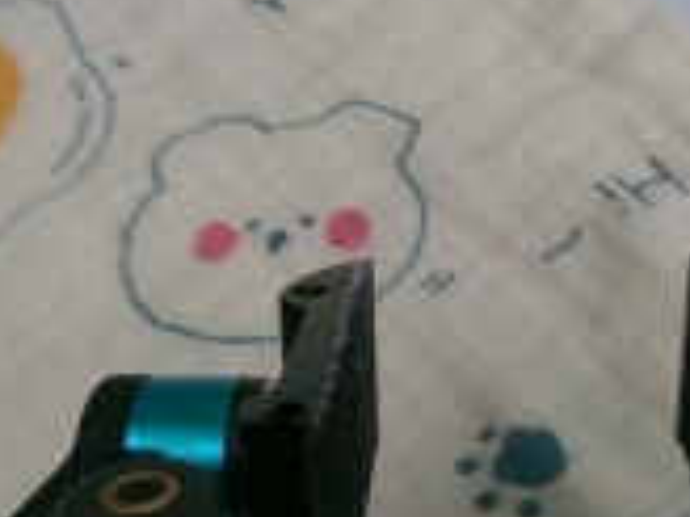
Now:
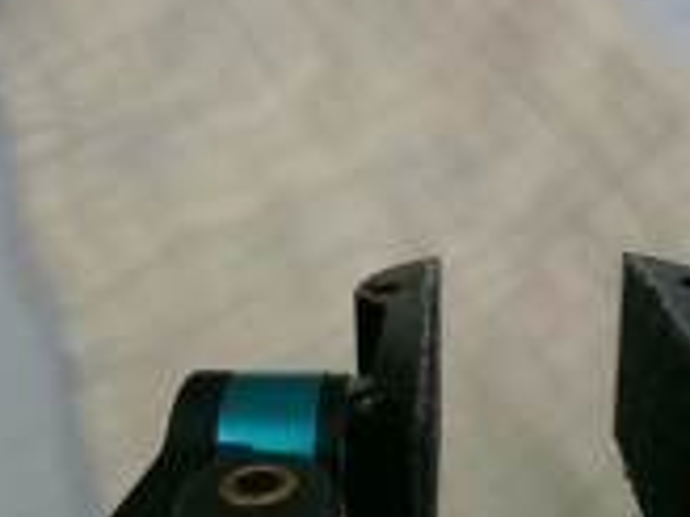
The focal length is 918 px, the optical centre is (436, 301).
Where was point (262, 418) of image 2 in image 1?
on the gripper
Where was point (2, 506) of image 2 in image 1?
out of view
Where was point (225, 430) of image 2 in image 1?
on the gripper
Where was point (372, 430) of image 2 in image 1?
on the gripper
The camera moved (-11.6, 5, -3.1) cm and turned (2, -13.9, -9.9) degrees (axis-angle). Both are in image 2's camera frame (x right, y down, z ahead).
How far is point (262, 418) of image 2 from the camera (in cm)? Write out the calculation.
Match in image 1: it moves with the camera, so can't triangulate
Depth ≈ 7.8 cm
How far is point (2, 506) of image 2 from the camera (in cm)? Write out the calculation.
Match in image 1: out of view, so can't triangulate
Depth ≈ 18.4 cm
